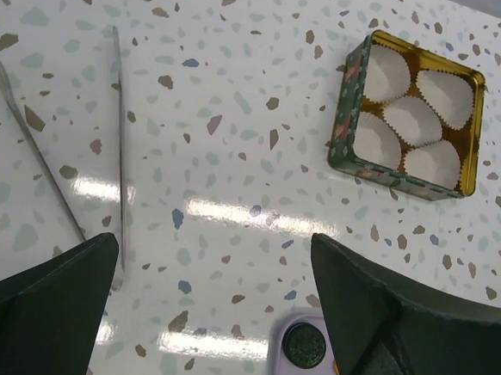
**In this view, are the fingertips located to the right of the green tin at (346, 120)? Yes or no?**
No

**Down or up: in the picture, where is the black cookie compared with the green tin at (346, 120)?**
Down

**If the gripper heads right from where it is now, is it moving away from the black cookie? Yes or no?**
No

